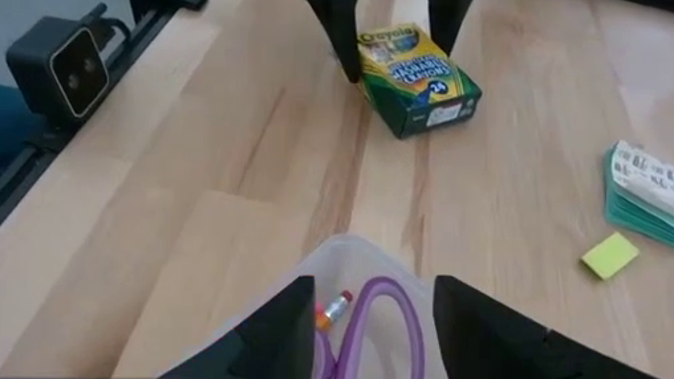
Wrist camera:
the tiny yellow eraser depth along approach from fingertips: 162 millimetres
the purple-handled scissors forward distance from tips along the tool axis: 93 millimetres
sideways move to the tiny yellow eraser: 177 millimetres to the right
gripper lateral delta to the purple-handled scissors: 14 millimetres to the right
